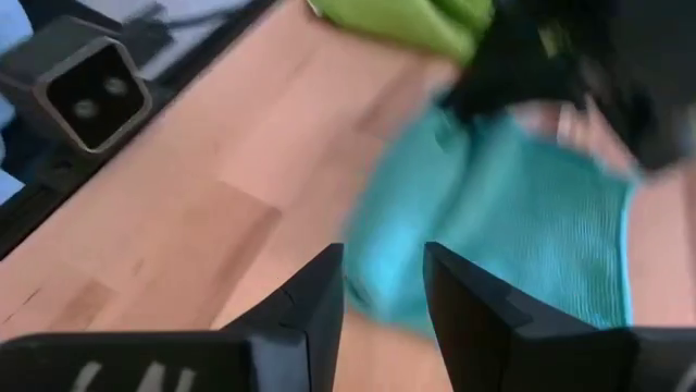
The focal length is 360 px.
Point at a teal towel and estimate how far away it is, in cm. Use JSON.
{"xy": [486, 191], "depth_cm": 19.6}
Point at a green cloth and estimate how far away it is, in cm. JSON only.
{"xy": [438, 25], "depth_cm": 24.6}
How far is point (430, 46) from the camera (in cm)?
25.6
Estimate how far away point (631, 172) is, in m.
0.226
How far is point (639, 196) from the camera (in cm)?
22.0
